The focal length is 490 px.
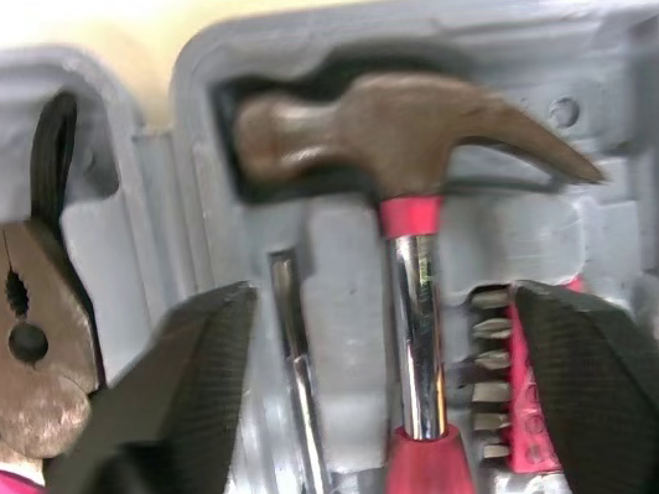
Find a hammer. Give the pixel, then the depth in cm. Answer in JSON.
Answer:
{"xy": [415, 150], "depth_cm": 10.2}

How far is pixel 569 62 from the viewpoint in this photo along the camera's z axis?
111mm

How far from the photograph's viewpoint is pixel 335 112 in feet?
0.335

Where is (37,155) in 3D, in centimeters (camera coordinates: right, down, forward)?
(-6.2, -1.9, 10.4)

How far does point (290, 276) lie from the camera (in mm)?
112

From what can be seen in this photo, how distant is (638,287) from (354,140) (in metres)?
0.078

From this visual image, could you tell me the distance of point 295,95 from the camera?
10.4 centimetres

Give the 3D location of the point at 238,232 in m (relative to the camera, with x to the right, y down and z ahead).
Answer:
(-0.020, -0.003, 0.108)

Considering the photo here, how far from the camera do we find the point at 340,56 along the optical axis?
0.101 metres

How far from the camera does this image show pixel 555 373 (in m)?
0.090

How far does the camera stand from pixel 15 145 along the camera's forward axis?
0.352 ft

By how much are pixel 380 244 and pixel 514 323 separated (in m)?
0.036

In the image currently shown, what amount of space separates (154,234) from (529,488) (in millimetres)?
107

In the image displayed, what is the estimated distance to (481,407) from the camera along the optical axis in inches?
4.65
